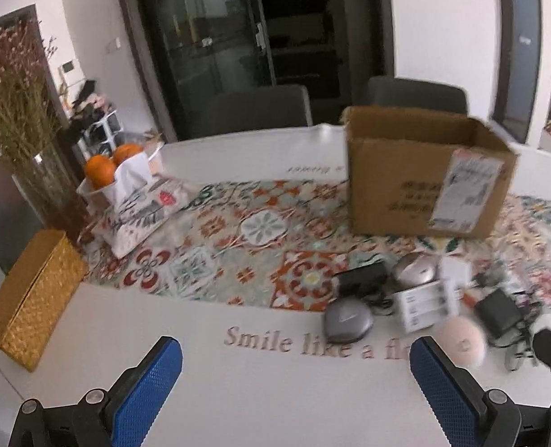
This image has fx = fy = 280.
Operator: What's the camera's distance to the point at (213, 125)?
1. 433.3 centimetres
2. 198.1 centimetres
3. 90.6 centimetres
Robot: 3
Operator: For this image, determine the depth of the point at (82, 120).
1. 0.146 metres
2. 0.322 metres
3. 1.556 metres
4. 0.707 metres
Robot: 3
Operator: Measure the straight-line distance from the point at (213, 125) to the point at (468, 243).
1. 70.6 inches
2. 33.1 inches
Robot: 2
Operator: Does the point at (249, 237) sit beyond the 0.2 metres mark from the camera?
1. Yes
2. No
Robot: 1
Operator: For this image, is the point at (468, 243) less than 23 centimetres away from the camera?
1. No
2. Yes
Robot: 1
